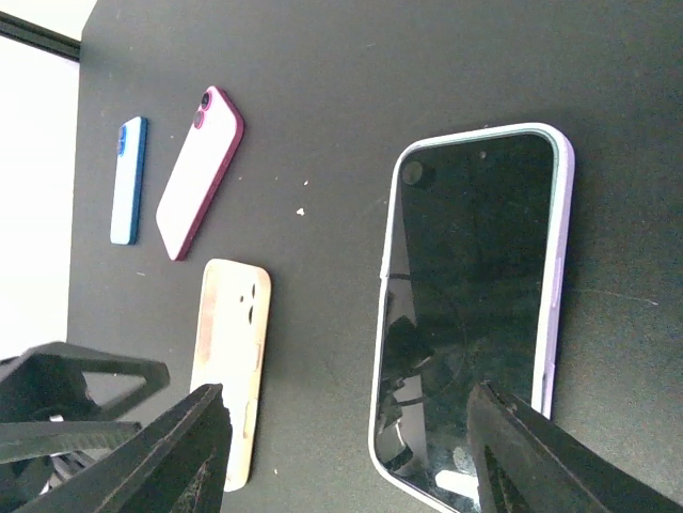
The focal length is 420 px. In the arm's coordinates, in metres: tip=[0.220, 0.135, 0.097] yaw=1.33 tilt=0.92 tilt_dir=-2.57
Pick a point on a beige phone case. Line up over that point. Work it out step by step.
Beige phone case: at (236, 289)
Going straight down, the gripper lands at: (499, 368)
Offset right in the image ~ -0.193 m
Offset up in the image ~ 0.037 m
Image right, in the arm's axes = (cos(yaw), sin(yaw)) = (cos(1.33), sin(1.33)) = (0.238, 0.971)
Image up, in the arm's axes = (-sin(yaw), cos(yaw)) = (-0.971, 0.238)
Move = offset right * image right + offset up * image up = -0.193 * (0.238, 0.971) + 0.037 * (-0.971, 0.238) = (-0.082, -0.179) m
Goal = tip + move = (0.220, 0.135) + (-0.082, -0.179) = (0.138, -0.044) m
Distance to move = sqrt((-0.082)**2 + (-0.179)**2) = 0.197 m
Lined up before the move (within 0.02 m)? 0.197 >= 0.02, so no
